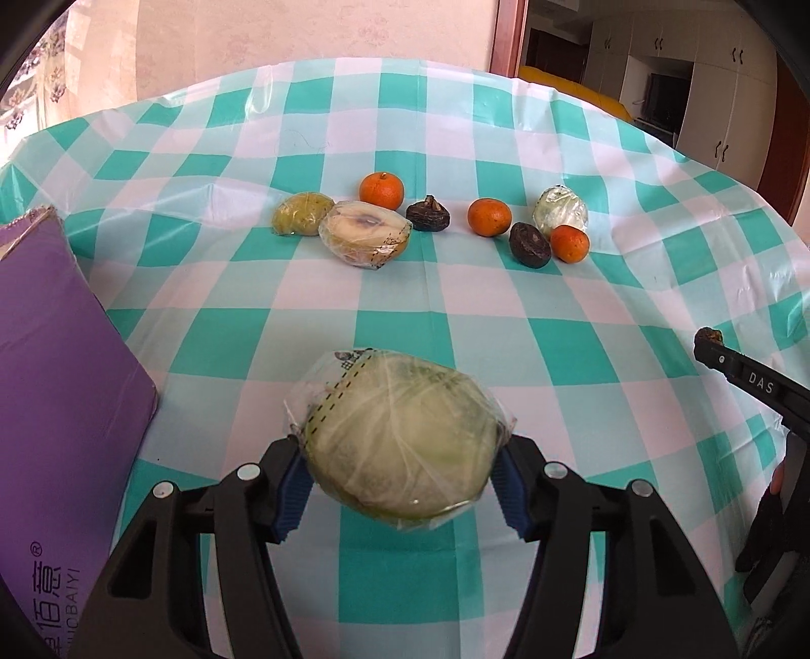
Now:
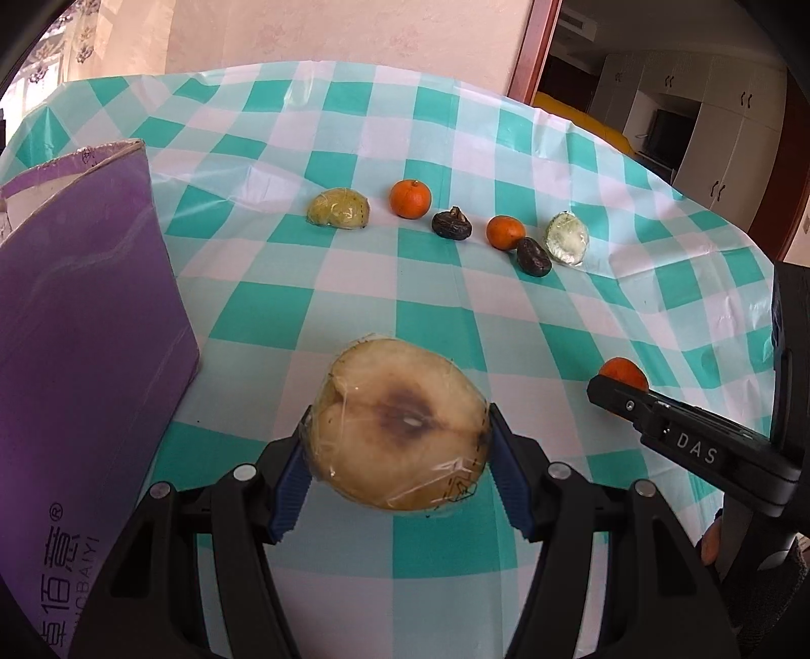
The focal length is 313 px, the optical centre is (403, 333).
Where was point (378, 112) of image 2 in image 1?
[341, 106]
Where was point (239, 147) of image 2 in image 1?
[203, 166]
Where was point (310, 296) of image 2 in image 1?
[267, 316]
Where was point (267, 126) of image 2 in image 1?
[231, 139]
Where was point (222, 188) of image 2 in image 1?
[187, 211]
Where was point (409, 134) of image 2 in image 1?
[375, 124]
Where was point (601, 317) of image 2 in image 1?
[604, 301]
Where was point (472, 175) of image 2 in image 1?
[449, 158]
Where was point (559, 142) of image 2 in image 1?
[543, 112]
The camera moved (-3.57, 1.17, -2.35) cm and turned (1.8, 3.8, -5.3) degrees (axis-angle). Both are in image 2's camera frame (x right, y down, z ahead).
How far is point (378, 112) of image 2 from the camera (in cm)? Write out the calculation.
In image 1: (341, 106)
Lens distortion: too large to triangulate
Estimated depth ≈ 31.4 cm
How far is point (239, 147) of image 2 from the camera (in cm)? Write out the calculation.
In image 1: (203, 166)
Lens distortion: too large to triangulate
Estimated depth ≈ 26.6 cm
